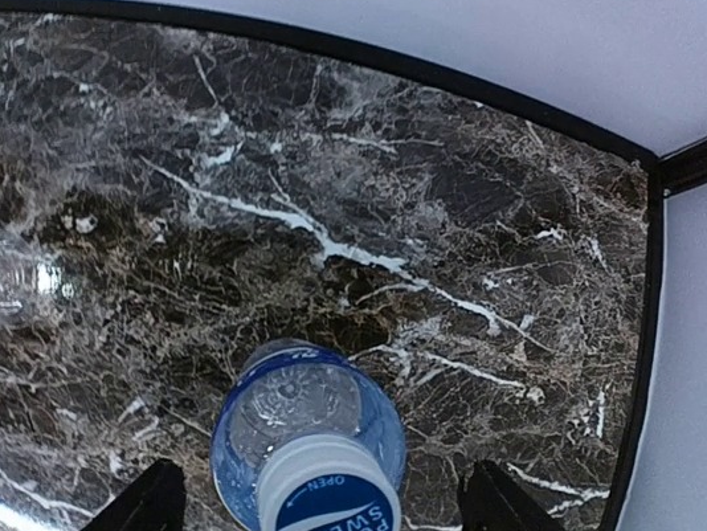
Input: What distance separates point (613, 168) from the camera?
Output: Point (613, 168) sits about 35.8 centimetres away.
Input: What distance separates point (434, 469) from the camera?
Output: Point (434, 469) sits about 29.4 centimetres away.
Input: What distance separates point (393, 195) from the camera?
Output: Point (393, 195) sits about 31.5 centimetres away.
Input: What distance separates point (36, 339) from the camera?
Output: Point (36, 339) sits about 25.5 centimetres away.
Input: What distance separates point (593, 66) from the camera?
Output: Point (593, 66) sits about 30.2 centimetres away.
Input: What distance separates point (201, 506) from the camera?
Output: Point (201, 506) sits about 26.2 centimetres away.
